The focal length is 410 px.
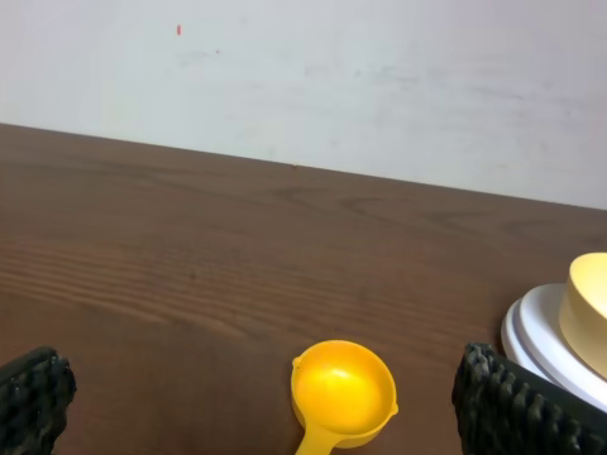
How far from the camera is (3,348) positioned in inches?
10.65

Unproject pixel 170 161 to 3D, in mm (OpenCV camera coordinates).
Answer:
(-189, -94, 567)

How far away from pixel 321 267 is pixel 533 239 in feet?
0.90

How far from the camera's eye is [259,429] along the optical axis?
25.4 centimetres

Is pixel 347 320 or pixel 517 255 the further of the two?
pixel 517 255

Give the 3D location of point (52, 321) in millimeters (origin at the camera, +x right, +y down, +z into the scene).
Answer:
(-192, 72, 297)

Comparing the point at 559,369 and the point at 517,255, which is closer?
the point at 559,369

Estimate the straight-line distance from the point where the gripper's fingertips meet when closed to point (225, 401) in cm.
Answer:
19.4

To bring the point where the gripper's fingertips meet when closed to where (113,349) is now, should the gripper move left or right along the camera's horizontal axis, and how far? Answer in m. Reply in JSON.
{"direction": "left", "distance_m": 0.128}

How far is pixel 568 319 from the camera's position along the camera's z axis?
0.998ft

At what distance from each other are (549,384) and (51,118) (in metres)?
0.69

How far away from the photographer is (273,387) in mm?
280

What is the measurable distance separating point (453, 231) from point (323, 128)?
226 mm

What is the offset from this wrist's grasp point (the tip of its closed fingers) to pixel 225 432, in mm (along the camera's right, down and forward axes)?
(-39, 92, 153)

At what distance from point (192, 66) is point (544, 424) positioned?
22.54 inches

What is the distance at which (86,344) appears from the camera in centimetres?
28.5

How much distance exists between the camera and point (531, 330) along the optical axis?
319 millimetres

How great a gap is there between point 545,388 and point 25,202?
50.2 cm

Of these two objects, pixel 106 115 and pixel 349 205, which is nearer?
pixel 349 205

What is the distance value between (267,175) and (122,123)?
0.24 metres

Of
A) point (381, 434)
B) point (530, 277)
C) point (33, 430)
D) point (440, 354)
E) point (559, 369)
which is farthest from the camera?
point (530, 277)

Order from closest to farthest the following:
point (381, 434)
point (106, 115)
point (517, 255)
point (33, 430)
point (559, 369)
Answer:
1. point (33, 430)
2. point (381, 434)
3. point (559, 369)
4. point (517, 255)
5. point (106, 115)

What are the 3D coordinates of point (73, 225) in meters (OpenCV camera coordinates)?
(-0.238, -0.002, 0.406)

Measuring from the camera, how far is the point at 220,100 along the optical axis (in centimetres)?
57.2

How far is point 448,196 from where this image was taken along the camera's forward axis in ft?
1.92

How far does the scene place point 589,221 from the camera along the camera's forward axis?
57.5 centimetres

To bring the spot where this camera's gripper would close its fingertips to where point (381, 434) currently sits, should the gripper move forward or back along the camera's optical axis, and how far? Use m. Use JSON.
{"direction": "forward", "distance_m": 0.170}
